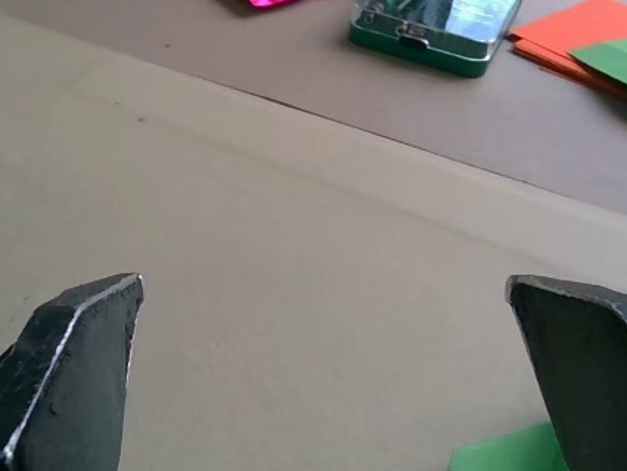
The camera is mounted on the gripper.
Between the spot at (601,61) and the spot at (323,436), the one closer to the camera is the spot at (323,436).
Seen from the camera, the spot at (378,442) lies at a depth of 207 millimeters.
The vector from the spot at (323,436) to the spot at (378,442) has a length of 19 millimeters.
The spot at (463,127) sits 356 millimeters from the camera.
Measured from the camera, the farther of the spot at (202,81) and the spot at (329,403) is the spot at (202,81).
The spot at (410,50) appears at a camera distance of 411 millimeters.
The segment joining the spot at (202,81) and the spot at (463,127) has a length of 167 millimeters.
